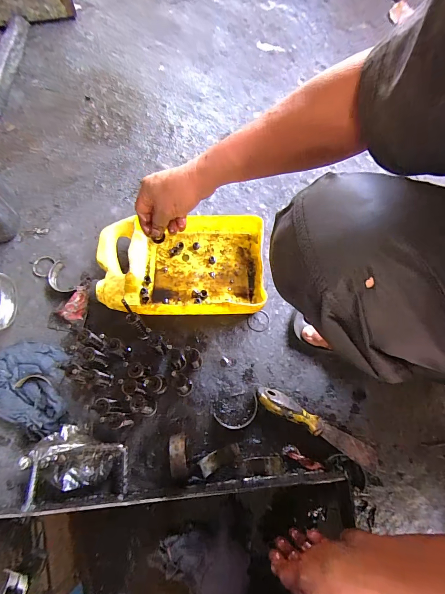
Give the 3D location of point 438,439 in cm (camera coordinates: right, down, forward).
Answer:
(34.1, 22.5, 48.8)

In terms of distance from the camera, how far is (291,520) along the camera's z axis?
0.43 meters

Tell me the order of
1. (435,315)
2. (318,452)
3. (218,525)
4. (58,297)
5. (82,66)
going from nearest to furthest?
(435,315)
(218,525)
(318,452)
(58,297)
(82,66)

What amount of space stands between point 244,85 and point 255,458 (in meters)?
0.82

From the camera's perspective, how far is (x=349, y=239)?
0.647 feet

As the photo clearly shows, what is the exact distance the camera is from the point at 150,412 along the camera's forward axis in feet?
1.62

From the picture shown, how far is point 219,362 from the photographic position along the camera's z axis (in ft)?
1.73

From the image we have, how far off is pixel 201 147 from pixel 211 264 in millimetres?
302

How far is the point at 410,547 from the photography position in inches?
11.17

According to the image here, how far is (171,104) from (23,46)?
395 mm

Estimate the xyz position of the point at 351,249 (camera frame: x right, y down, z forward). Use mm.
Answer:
(81, -30, 195)

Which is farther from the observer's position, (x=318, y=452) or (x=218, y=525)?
(x=318, y=452)

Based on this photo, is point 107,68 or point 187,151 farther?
point 107,68

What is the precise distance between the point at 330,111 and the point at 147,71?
0.67m

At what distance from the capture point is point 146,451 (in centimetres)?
47.2

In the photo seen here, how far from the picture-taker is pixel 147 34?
81.3 centimetres

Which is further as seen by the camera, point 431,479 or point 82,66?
point 82,66

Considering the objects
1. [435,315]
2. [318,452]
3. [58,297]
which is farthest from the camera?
[58,297]

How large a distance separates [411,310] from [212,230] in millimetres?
436

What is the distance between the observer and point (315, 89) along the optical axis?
0.974 ft

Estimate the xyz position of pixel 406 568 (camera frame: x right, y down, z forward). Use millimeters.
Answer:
(161, 236, 270)

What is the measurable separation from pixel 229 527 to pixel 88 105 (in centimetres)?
88.9

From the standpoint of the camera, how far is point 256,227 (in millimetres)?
577
